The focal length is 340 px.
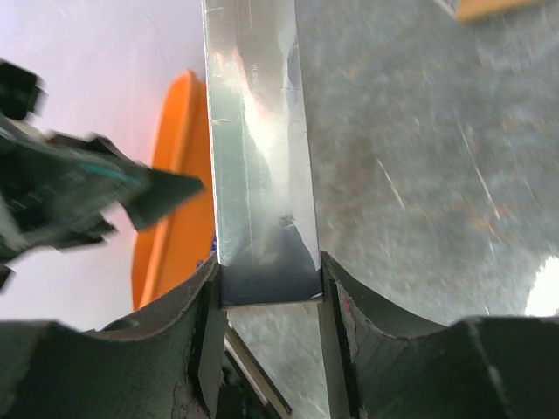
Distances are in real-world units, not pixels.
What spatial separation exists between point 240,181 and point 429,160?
0.258m

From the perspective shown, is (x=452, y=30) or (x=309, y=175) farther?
(x=452, y=30)

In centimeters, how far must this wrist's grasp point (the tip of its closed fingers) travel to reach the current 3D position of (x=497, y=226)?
21.0

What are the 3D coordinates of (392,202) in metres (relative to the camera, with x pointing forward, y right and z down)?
(0.354, 0.119, -0.009)

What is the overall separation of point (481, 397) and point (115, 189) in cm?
21.0

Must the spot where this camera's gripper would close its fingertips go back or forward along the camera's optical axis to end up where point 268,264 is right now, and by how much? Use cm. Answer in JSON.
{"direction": "back", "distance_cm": 2.8}

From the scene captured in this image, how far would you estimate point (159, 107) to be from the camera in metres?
0.654

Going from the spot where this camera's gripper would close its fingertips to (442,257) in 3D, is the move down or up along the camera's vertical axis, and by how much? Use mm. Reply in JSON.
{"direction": "down", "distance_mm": 21}

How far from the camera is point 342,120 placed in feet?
1.435

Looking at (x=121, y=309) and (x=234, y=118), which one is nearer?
(x=234, y=118)

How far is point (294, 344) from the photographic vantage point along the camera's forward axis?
1.484 feet

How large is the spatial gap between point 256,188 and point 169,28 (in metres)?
0.629

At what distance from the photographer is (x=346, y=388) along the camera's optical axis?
0.080m

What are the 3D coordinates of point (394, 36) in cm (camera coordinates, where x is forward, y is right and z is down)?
(38.5, 13.2, -19.8)

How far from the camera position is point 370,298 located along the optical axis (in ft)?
0.299

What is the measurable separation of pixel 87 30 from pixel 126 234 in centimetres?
36.9

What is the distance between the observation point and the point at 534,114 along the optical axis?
256 mm

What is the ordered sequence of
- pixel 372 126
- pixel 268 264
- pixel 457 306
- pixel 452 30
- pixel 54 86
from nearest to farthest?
pixel 268 264 → pixel 457 306 → pixel 452 30 → pixel 372 126 → pixel 54 86

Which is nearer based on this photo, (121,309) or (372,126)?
(372,126)

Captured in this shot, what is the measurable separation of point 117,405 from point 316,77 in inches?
20.12

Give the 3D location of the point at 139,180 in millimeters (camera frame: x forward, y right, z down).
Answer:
(206, -84, -18)

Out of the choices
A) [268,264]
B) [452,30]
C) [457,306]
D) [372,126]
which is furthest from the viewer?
[372,126]

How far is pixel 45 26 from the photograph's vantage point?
0.540m

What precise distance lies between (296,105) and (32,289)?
0.706 metres

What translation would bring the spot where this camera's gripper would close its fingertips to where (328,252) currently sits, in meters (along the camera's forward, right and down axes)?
(0.275, 0.065, 0.032)

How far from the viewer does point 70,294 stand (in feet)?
2.174

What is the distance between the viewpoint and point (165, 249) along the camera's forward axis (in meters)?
0.456
